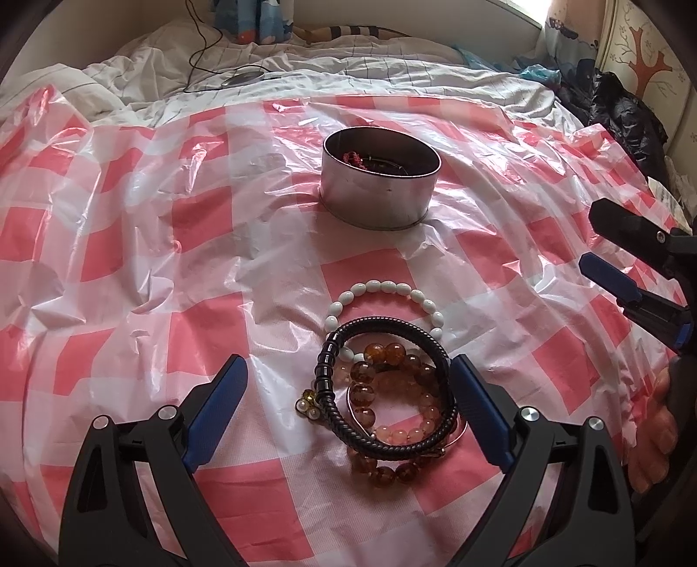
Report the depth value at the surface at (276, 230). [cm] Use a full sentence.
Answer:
From the lens, the surface at (276, 230) is about 19.3 cm away.
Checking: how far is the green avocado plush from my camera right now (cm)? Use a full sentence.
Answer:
No green avocado plush in view, so I can't say.
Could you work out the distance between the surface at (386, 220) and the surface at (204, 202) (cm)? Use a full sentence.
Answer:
As the crow flies, the surface at (386, 220) to the surface at (204, 202) is 15.3 cm.
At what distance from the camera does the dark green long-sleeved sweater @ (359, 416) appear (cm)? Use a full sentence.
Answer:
I don't see any dark green long-sleeved sweater in this image.
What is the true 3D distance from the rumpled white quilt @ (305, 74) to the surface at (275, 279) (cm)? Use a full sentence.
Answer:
A straight line from the rumpled white quilt @ (305, 74) to the surface at (275, 279) would be 53.5 cm long.
